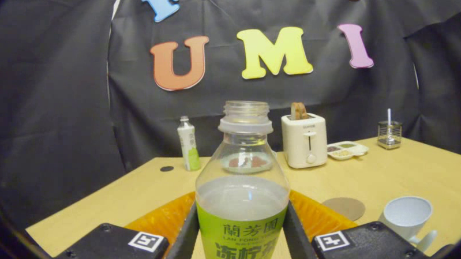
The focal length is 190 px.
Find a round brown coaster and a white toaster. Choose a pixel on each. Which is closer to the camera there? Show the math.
Round brown coaster: at (349, 206), depth ≈ 27.0 cm
White toaster: at (303, 131), depth ≈ 52.3 cm
Compare the depths: 27.0 < 52.3
Closer to the camera: round brown coaster
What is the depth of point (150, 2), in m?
0.817
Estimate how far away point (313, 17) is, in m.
0.814
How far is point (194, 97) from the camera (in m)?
0.836
